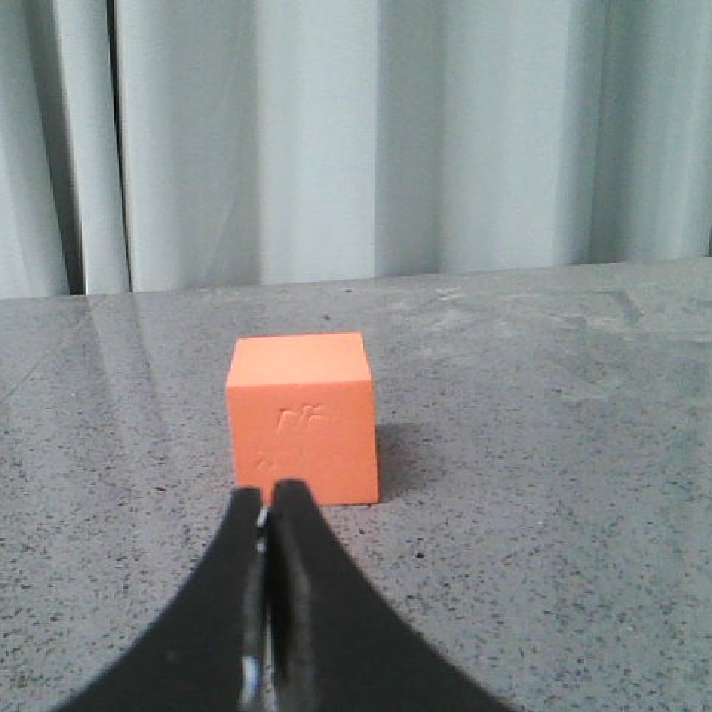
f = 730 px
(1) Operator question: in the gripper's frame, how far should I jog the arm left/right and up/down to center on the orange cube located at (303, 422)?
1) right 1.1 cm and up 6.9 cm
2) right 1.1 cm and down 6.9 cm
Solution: 2
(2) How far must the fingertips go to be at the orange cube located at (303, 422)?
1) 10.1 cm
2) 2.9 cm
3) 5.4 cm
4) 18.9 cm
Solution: 4
